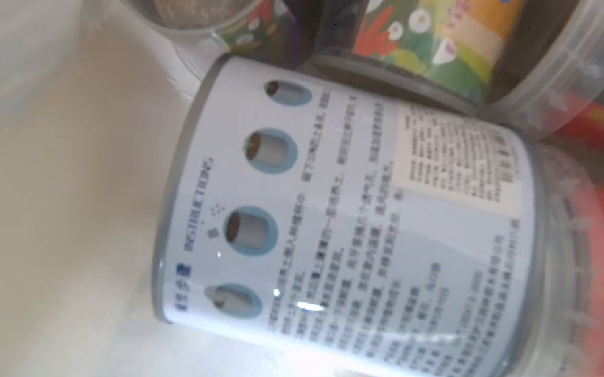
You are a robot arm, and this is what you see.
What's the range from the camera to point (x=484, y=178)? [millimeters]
112 mm
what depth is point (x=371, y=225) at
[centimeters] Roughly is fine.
11 cm
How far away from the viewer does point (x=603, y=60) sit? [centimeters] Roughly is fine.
12 cm
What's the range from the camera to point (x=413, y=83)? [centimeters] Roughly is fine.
12 cm
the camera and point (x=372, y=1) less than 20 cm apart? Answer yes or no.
yes
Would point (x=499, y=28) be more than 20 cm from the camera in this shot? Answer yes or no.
no
